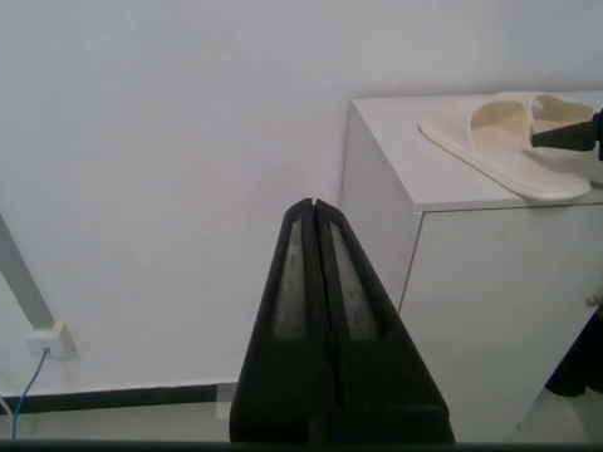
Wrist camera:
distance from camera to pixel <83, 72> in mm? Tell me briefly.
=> I'd estimate 454 millimeters.
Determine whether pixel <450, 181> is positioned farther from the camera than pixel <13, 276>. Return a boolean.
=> false
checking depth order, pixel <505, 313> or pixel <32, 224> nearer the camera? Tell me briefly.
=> Closer: pixel <505, 313>
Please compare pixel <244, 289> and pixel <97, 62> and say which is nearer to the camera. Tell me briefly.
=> Pixel <97, 62> sits closer.
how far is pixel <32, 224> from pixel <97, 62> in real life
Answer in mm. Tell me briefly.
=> I get 259 millimeters.
